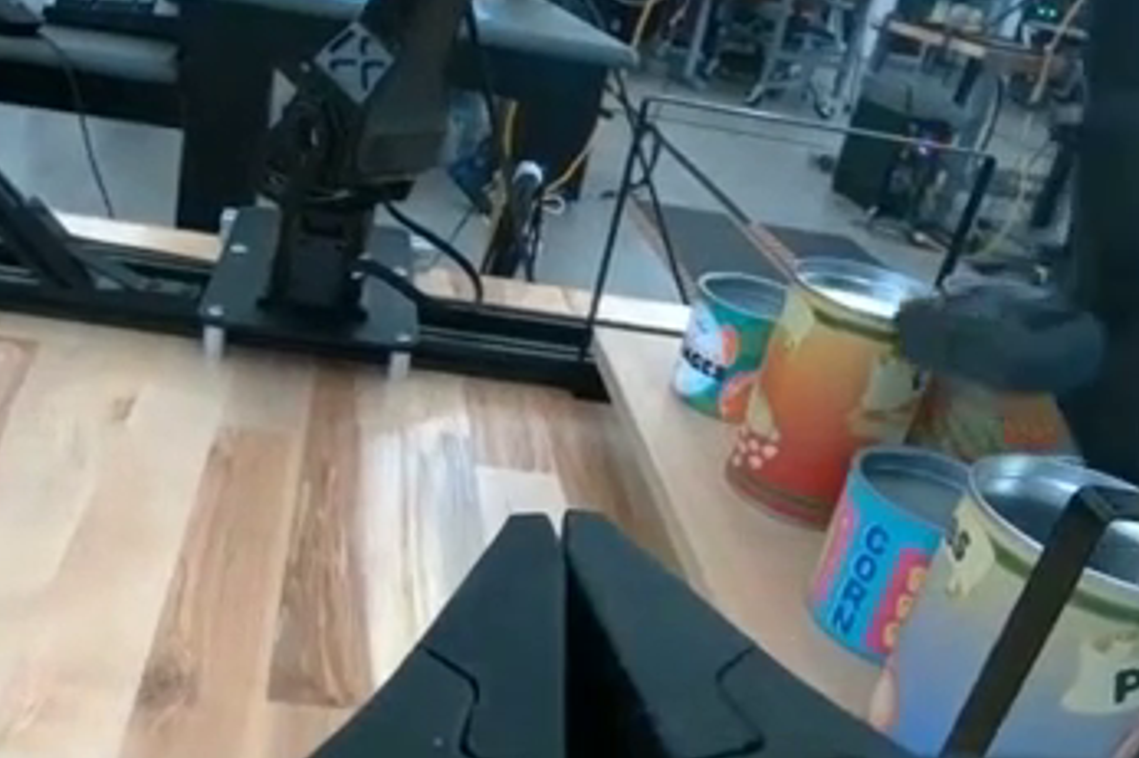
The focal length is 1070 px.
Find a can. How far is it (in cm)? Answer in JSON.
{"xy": [904, 490], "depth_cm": 38.1}
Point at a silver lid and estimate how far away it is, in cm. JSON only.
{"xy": [868, 290], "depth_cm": 44.0}
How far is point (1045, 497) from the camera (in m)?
0.297
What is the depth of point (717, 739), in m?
0.062
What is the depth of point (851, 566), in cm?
37.9
